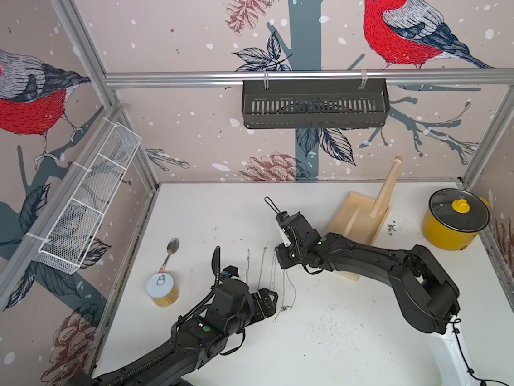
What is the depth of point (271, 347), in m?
0.860
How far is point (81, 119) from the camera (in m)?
0.907
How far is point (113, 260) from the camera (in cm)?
102.7
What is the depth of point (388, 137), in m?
1.134
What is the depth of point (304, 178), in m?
1.267
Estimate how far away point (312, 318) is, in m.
0.901
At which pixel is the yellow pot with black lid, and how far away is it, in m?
(454, 217), 0.971 m
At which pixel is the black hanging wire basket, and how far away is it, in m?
(295, 103), 1.069 m
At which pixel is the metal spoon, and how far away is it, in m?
(172, 245), 1.036 m
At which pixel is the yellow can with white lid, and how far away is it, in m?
(160, 287), 0.907 m
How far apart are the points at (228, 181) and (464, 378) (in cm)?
96.7
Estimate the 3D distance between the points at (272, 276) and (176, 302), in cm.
28.2
